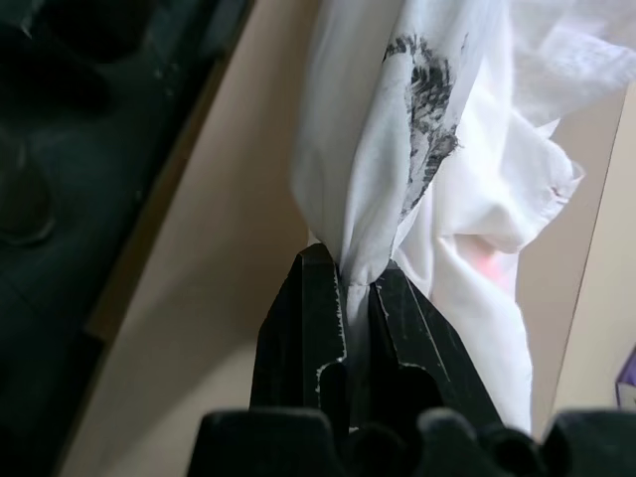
is the surface at (342, 218) nearer to camera compared to the surface at (222, 122)
Yep.
closest to cam between the fabric at (437, 150) and the surface at (531, 190)?
fabric at (437, 150)
I want to know how far the surface at (398, 33) is from the camera. (Unit: millimetres) Number only.
66
Report the depth value at the surface at (397, 305). (Unit: millimetres) Number only.
67
